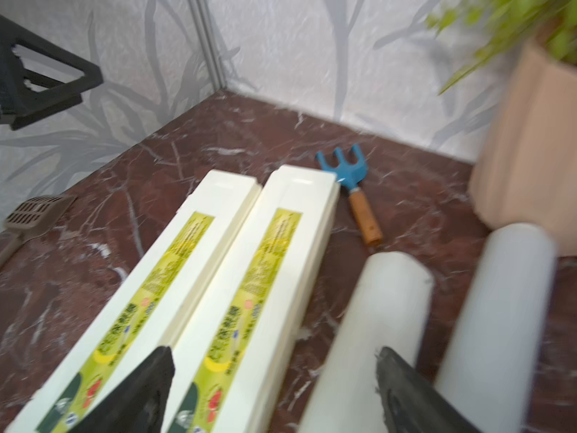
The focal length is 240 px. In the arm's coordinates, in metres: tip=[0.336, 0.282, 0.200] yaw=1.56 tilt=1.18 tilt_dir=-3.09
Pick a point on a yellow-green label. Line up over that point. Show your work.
Yellow-green label: at (203, 400)
Spot straight below the gripper: (302, 410)
Error right in the image ≈ -0.068 m
Error up in the image ≈ -0.002 m
Image right, in the arm's axes = (cos(yaw), sin(yaw)) = (cos(1.56), sin(1.56)) = (0.011, 1.000)
Image up, in the arm's axes = (-sin(yaw), cos(yaw)) = (-1.000, 0.011)
Move = error right × image right + error up × image up = -0.068 × (0.011, 1.000) + (-0.002) × (-1.000, 0.011) = (0.001, -0.068) m
Target = tip + move = (0.336, 0.282) + (0.001, -0.068) = (0.337, 0.214) m
Length of the move = √(0.001² + (-0.068)²) = 0.068 m
Lined up already (within 0.02 m)? 0.068 ≥ 0.02, so no
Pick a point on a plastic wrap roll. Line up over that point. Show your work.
Plastic wrap roll: at (487, 367)
Spot straight below the gripper: (302, 410)
Error right in the image ≈ 0.156 m
Error up in the image ≈ 0.023 m
Image right, in the arm's axes = (cos(yaw), sin(yaw)) = (cos(1.56), sin(1.56)) = (0.011, 1.000)
Image up, in the arm's axes = (-sin(yaw), cos(yaw)) = (-1.000, 0.011)
Move = error right × image right + error up × image up = 0.156 × (0.011, 1.000) + 0.023 × (-1.000, 0.011) = (-0.021, 0.156) m
Target = tip + move = (0.336, 0.282) + (-0.021, 0.156) = (0.315, 0.438) m
Length of the move = √((-0.021)² + 0.156²) = 0.157 m
Lined up already (within 0.02 m)? 0.157 ≥ 0.02, so no
